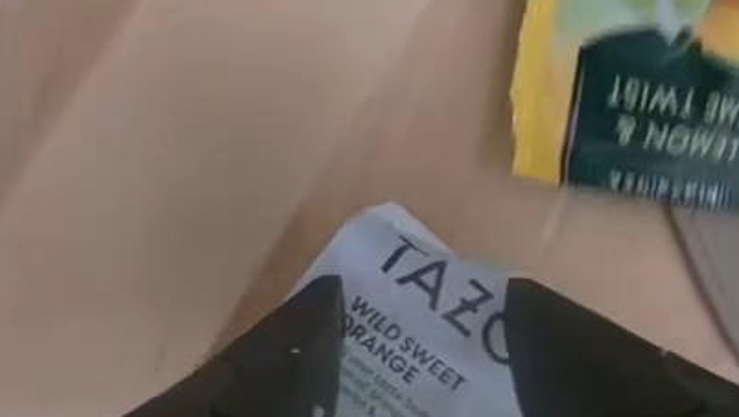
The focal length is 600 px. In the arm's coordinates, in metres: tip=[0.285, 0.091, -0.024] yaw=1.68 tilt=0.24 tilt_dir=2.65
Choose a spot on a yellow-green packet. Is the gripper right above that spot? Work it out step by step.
Yellow-green packet: pixel (701, 32)
Spot straight below the gripper: (428, 302)
Error right in the image ~ 0.039 m
Error up in the image ~ 0.047 m
Image right, in the arm's axes = (cos(yaw), sin(yaw)) = (cos(1.68), sin(1.68)) = (-0.109, 0.994)
Image up, in the arm's axes = (-sin(yaw), cos(yaw)) = (-0.994, -0.109)
Move = error right * image right + error up * image up = 0.039 * (-0.109, 0.994) + 0.047 * (-0.994, -0.109) = (-0.051, 0.034) m
Target = tip + move = (0.285, 0.091) + (-0.051, 0.034) = (0.234, 0.125) m
Length of the move = sqrt((-0.051)**2 + 0.034**2) = 0.061 m
Lined up (within 0.02 m)? 0.061 >= 0.02, so no
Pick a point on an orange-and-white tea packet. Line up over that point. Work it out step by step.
Orange-and-white tea packet: pixel (413, 382)
Spot straight below the gripper: (428, 302)
Error right in the image ~ -0.004 m
Error up in the image ~ -0.011 m
Image right, in the arm's axes = (cos(yaw), sin(yaw)) = (cos(1.68), sin(1.68)) = (-0.109, 0.994)
Image up, in the arm's axes = (-sin(yaw), cos(yaw)) = (-0.994, -0.109)
Move = error right * image right + error up * image up = -0.004 * (-0.109, 0.994) + (-0.011) * (-0.994, -0.109) = (0.011, -0.003) m
Target = tip + move = (0.285, 0.091) + (0.011, -0.003) = (0.296, 0.088) m
Length of the move = sqrt(0.011**2 + (-0.003)**2) = 0.011 m
Already lined up (within 0.02 m)? 0.011 < 0.02, so yes
